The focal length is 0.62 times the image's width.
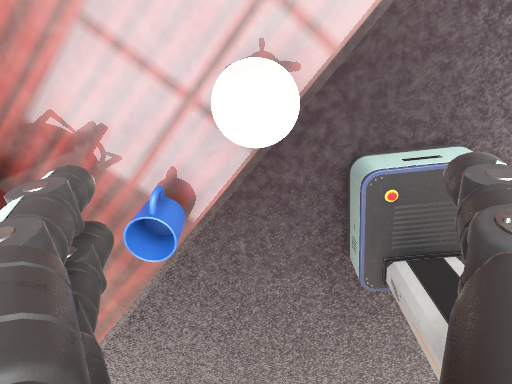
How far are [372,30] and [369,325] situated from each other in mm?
1468

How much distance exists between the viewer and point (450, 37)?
118.9cm

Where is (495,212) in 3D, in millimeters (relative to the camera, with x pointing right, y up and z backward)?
(68, -6, -91)

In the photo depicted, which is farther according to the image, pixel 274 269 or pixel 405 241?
pixel 274 269

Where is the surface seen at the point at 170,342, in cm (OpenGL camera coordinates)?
(-49.2, -86.6, -186.1)

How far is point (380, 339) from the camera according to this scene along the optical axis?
182.4cm

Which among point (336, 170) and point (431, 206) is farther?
point (336, 170)

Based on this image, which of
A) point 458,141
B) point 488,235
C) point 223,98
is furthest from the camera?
point 458,141

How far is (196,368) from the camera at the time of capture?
6.390 feet

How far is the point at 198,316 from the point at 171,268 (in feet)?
1.12

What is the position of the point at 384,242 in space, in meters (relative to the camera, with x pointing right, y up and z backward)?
(0.498, -0.196, -1.254)

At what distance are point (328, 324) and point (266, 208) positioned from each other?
797 millimetres

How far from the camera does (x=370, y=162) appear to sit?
1221mm

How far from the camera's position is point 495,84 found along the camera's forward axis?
4.113 ft

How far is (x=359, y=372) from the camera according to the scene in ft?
6.36

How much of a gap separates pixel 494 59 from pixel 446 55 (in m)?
0.18

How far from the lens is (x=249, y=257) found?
1607mm

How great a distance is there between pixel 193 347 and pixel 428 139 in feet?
5.39

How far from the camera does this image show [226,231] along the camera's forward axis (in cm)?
154.7

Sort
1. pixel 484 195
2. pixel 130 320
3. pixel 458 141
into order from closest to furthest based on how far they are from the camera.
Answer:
pixel 484 195 < pixel 458 141 < pixel 130 320

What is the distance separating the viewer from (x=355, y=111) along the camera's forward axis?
1305 mm

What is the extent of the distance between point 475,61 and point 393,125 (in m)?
0.36
